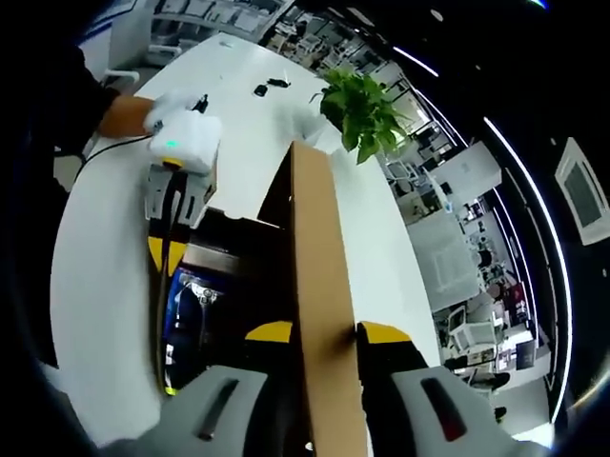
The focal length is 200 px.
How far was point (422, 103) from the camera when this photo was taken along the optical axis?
4522 mm

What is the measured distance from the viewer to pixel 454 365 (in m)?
2.068

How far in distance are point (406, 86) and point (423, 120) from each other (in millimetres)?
1334

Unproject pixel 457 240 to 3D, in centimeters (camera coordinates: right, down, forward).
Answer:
(69.0, 4.0, 84.4)

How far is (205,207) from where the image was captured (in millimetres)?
212

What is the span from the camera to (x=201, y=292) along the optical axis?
21.6 centimetres

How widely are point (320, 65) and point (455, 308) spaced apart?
5805 mm

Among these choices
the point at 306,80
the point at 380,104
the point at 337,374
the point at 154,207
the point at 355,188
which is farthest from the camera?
the point at 306,80

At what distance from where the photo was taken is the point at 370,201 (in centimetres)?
78.3

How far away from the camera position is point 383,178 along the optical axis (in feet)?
3.411

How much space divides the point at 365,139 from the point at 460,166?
525.2cm

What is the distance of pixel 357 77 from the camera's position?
46.8 cm

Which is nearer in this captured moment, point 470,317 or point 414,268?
point 414,268

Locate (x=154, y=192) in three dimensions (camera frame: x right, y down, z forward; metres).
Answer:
(-0.193, -0.047, 0.173)

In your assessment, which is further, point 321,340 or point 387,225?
point 387,225

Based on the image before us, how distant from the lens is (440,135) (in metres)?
4.453

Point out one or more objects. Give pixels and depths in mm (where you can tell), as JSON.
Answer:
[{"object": "open box", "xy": [224, 286], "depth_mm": 242}, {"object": "green potted plant", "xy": [360, 109], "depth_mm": 513}, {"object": "lid", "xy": [324, 314], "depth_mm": 110}, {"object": "desk", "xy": [105, 257]}]

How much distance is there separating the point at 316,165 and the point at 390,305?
21.29 inches
